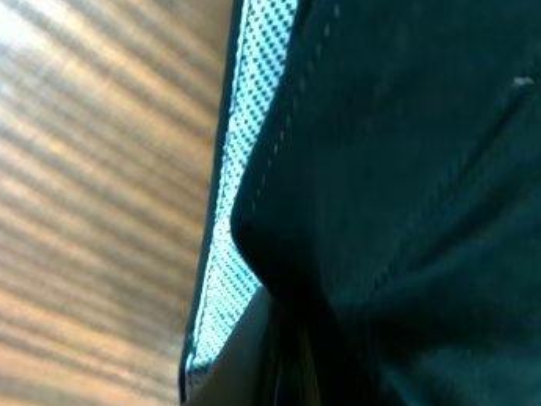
**Question:** Which way should you move, and how far in each direction, so you point directly at the dark cloth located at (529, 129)?
Options: 56 mm to the right, 20 mm up | 56 mm to the left, 20 mm up | 56 mm to the left, 20 mm down | 56 mm to the right, 20 mm down
**Answer:** 56 mm to the right, 20 mm up

**Question:** What's the along-axis gap between the gripper tips and the dark cloth?
Options: 37 mm | 57 mm
**Answer:** 37 mm

